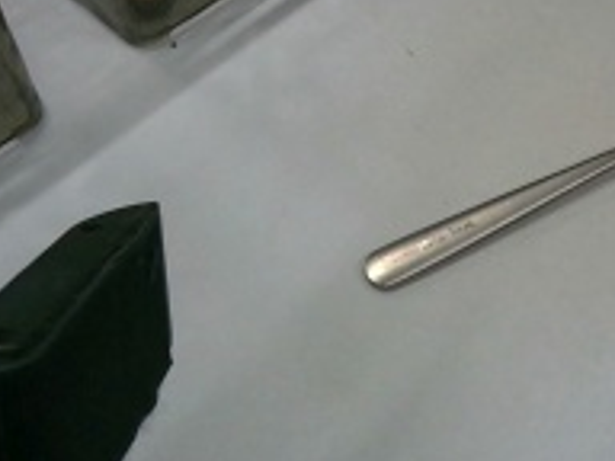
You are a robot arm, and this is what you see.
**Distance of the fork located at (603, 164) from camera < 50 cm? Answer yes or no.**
Yes

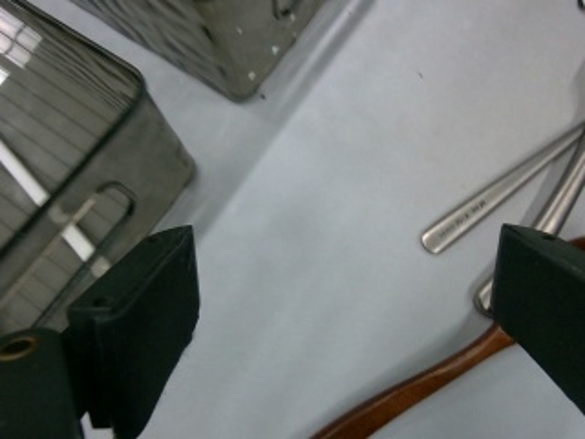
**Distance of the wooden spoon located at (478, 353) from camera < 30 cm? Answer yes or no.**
Yes

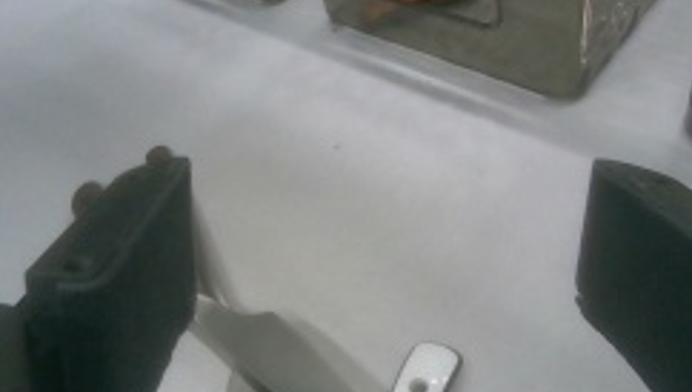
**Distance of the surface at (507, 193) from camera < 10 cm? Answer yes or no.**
No

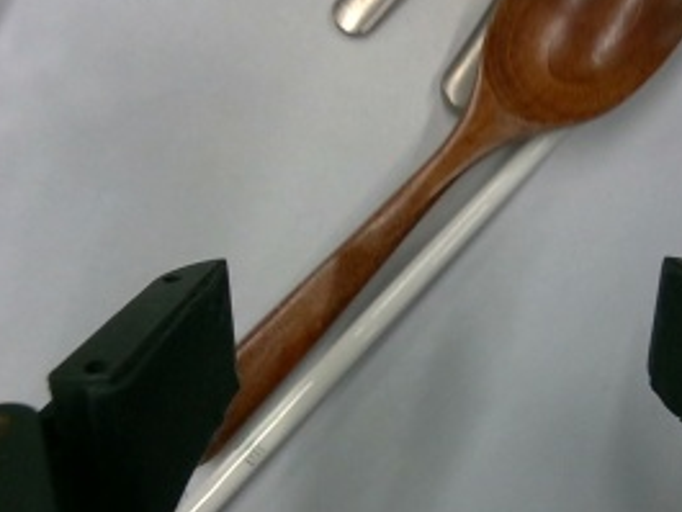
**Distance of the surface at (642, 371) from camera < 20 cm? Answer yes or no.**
Yes

